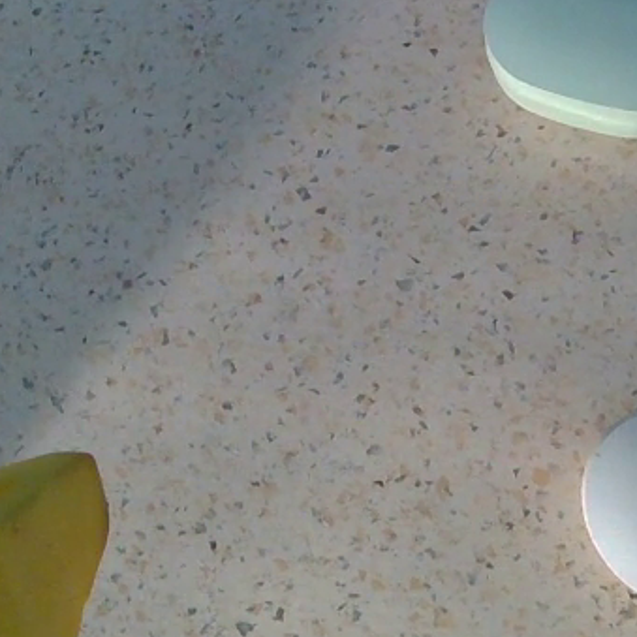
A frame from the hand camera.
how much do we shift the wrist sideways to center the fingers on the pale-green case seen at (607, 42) Right by 4.5 cm
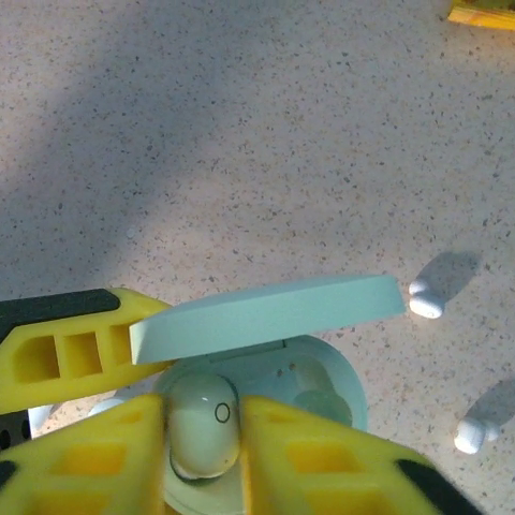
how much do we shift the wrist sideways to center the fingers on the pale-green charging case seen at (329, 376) Right by 3.3 cm
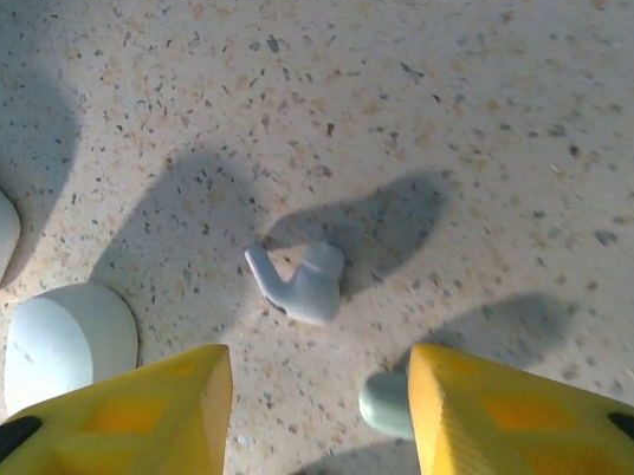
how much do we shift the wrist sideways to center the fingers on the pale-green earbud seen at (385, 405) Right by 1.9 cm
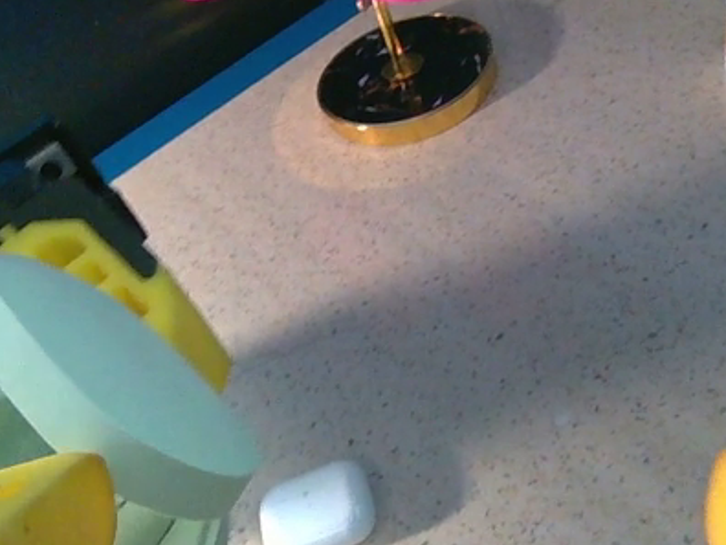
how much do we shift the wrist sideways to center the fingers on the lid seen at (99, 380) Left by 4.3 cm
